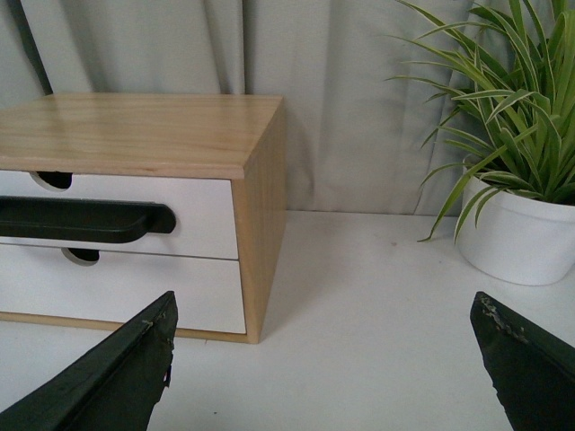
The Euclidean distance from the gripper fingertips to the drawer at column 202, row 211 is 8.6 inches.
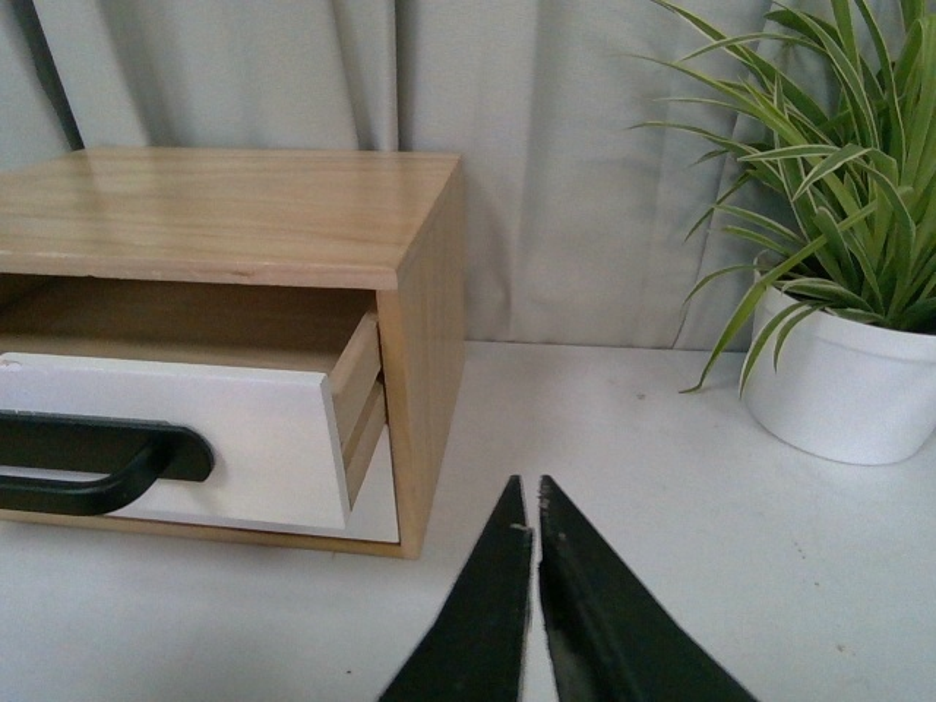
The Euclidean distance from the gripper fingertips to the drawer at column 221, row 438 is 7.0 inches.
